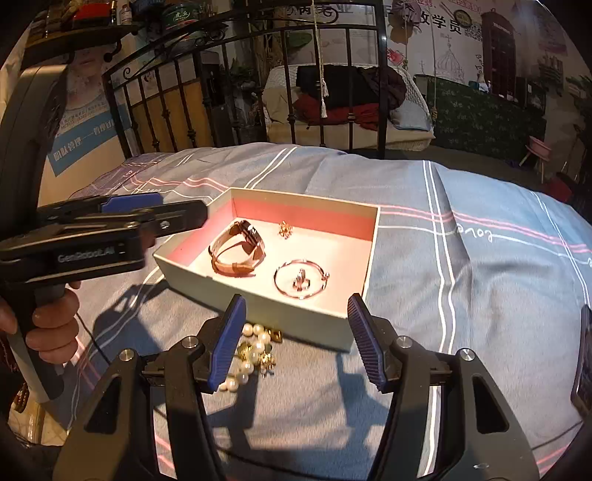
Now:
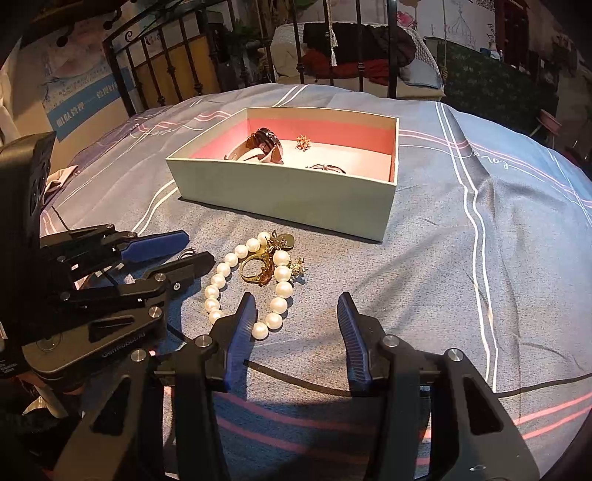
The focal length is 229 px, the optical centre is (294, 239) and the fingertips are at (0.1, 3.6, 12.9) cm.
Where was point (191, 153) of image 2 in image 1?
[178, 244]
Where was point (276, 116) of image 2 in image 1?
[260, 199]
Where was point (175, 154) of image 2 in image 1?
[161, 247]
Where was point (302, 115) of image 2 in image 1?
[286, 201]
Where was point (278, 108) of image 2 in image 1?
[262, 192]
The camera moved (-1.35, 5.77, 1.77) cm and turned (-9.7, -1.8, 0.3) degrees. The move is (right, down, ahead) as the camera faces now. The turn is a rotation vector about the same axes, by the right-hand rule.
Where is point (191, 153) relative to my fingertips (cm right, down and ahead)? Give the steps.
Same point in image 1: (178, 244)
Lens distortion: too large to triangulate
Depth by eye: about 20.9 cm
Right of the camera: about -10.8 cm
Down from the camera: about -8.9 cm
Offset = (right, down, depth) - fingertips = (-10.8, -8.9, 20.9) - (0.1, 3.6, 12.9) = (-10.9, -12.5, 8.0) cm
Between the fingers? no
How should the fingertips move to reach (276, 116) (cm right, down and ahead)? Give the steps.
Same point in image 1: (260, 199)
Lens distortion: too large to triangulate
Depth by eye: about 26.4 cm
Right of the camera: about -2.4 cm
Down from the camera: about -15.8 cm
Offset = (right, down, depth) - fingertips = (-2.4, -15.8, 26.4) - (0.1, 3.6, 12.9) = (-2.5, -19.4, 13.5) cm
Between the fingers? no
